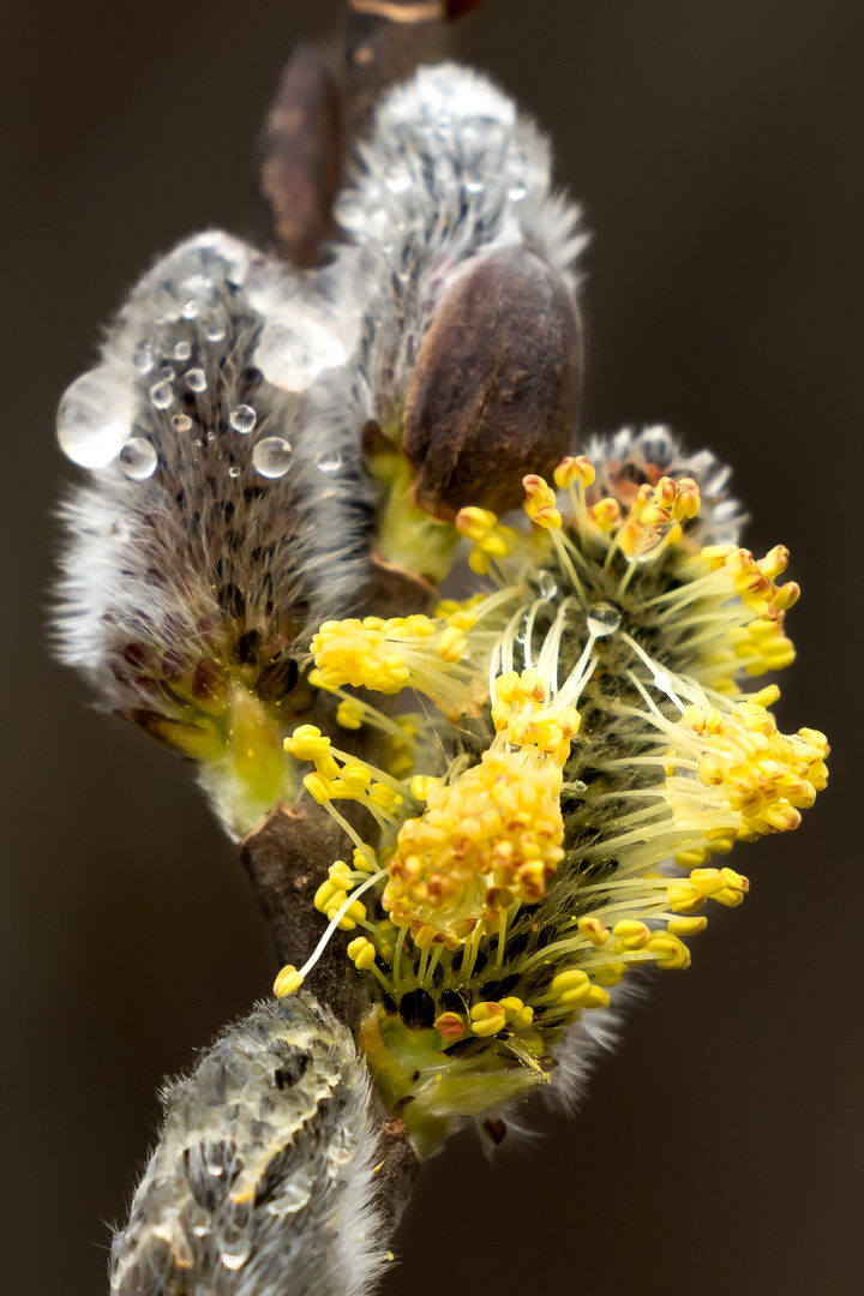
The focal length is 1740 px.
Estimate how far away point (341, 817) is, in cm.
5.4
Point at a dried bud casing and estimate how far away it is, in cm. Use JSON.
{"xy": [493, 385], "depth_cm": 5.6}
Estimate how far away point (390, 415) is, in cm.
5.8
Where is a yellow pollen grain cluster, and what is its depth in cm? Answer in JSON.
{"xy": [478, 845], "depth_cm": 4.9}
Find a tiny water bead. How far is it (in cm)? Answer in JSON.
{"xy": [95, 418], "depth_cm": 5.5}
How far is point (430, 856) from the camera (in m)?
0.049
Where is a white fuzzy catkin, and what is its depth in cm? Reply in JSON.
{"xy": [427, 243], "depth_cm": 5.9}
